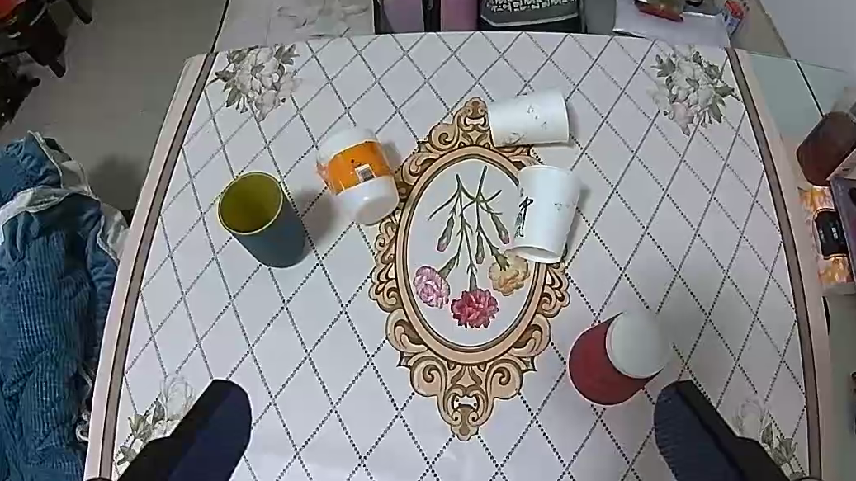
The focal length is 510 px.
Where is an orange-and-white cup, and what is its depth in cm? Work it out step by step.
Pixel: (352, 163)
Endpoints: (333, 132), (384, 217)
Span in the image = sqrt((384 - 333)^2 + (217 - 132)^2) = 99 px
Real span ≈ 10.8 cm
Distance from the camera = focal length * real span / span in the image = 510 * 10.8 / 99 = 55.6 cm
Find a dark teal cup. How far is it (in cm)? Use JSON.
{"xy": [256, 211], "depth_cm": 49.6}
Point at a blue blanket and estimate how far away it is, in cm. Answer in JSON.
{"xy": [59, 271], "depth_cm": 79.3}
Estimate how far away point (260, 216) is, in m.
0.501
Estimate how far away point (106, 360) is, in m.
0.497
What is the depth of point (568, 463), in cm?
45.3
